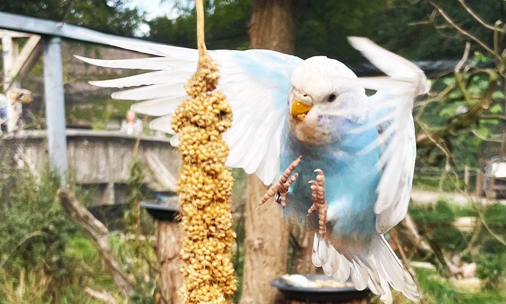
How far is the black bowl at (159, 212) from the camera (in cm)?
90.0
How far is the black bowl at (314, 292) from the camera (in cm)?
82.3
